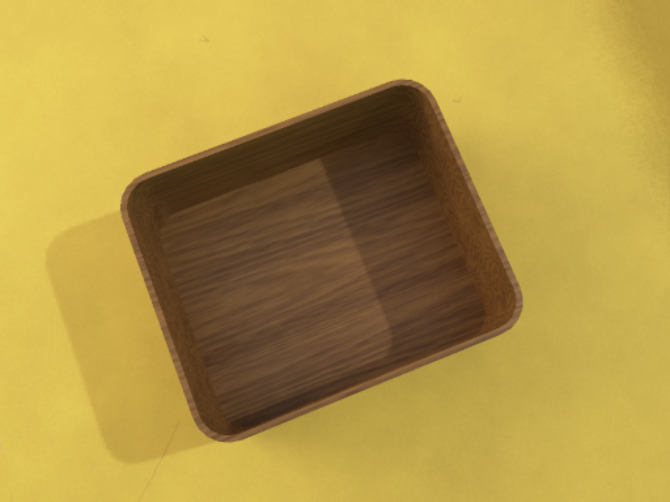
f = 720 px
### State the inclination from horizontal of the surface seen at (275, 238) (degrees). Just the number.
0

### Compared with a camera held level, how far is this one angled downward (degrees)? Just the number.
79

